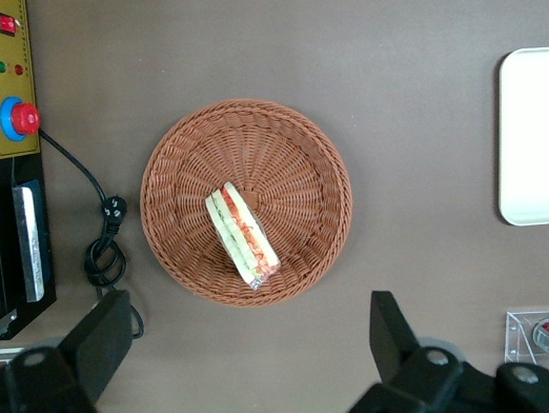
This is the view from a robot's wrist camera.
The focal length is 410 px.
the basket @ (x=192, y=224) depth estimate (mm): 609
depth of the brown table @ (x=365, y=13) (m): 0.59
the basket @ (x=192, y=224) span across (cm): 29
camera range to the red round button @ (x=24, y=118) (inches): 20
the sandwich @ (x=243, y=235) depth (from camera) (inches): 21
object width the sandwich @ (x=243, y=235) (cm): 5
